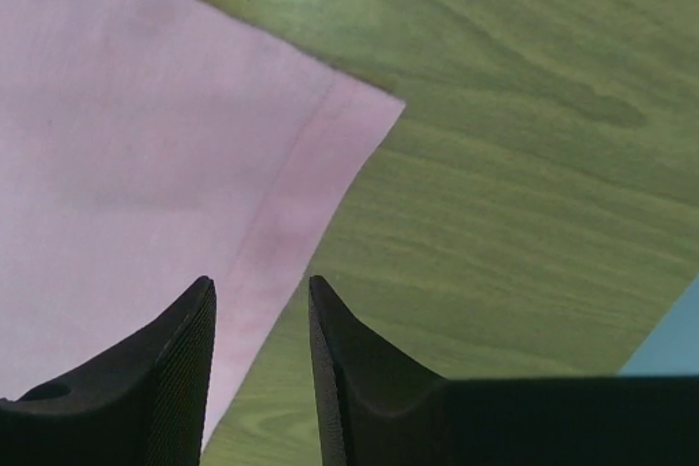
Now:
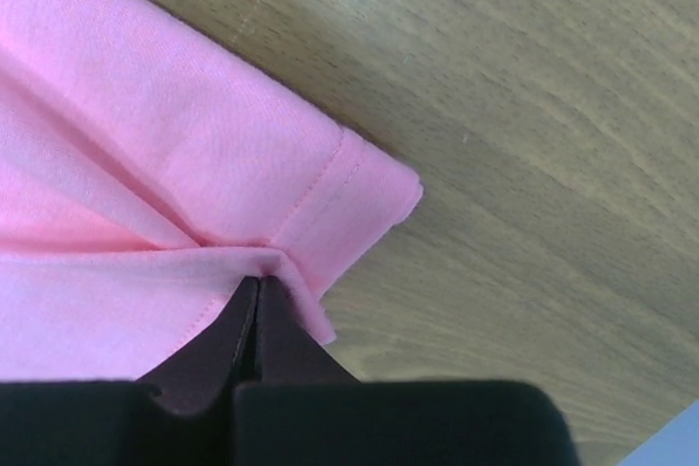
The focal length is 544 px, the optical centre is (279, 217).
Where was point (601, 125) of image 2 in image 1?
[440, 248]
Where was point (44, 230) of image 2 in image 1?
hidden
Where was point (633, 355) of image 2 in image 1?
hidden
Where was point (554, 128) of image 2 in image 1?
[405, 258]
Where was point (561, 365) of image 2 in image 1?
hidden
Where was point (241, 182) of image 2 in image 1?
hidden
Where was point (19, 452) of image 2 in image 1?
on the gripper
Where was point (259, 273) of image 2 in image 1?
moved
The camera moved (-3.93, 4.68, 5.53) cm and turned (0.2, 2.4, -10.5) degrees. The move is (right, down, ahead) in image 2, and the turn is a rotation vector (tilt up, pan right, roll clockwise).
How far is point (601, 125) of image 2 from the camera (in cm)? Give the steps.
In image 1: (440, 248)
Lens distortion: small
Corrected for the turn = (440, 248) rotated by (-0.2, -2.4, 10.5) degrees = (407, 276)
Parallax in x = 407 - 601 = -194 px
Pixels from centre = 407 - 279 = 128 px
Depth = (focal length × move right - pixels from centre × move ahead) / parallax = (544 × (-3.93) - 128 × 5.53) / (-194) = (-2137.92 - 707.84) / (-194) = -2845.76 / (-194) = 14.7 cm
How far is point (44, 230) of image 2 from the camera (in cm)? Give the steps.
In image 1: hidden, so can't triangulate
Depth ≈ 13.9 cm
